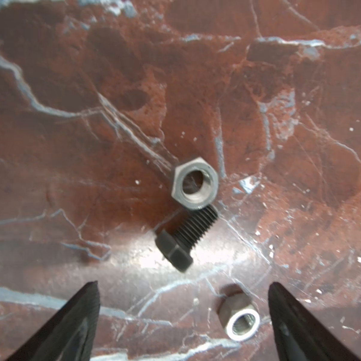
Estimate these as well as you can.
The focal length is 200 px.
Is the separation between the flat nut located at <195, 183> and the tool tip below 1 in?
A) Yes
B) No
B
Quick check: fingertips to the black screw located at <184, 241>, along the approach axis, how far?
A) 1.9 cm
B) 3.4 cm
A
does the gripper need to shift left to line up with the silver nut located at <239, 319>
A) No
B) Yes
A
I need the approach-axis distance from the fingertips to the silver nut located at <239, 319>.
2.1 cm
